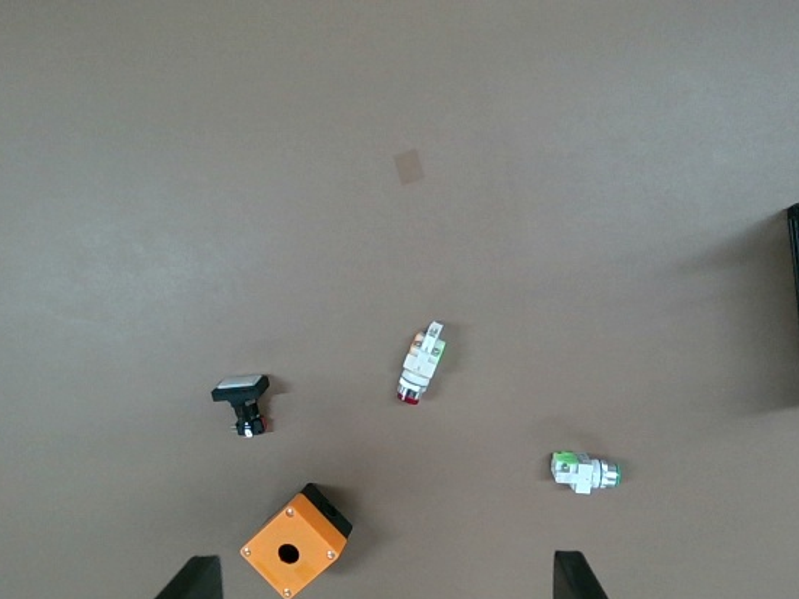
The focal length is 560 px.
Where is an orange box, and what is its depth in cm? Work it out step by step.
Pixel: (300, 543)
Endpoints: (264, 576), (336, 509)
Span in the image = sqrt((336 - 264)**2 + (576 - 509)**2) = 98 px
Actual span ~ 9.6 cm
Distance from the camera = focal length * actual span / span in the image = 560 * 9.6 / 98 = 54.9 cm
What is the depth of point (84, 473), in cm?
64.0
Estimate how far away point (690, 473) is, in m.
0.57
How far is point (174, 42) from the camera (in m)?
0.55
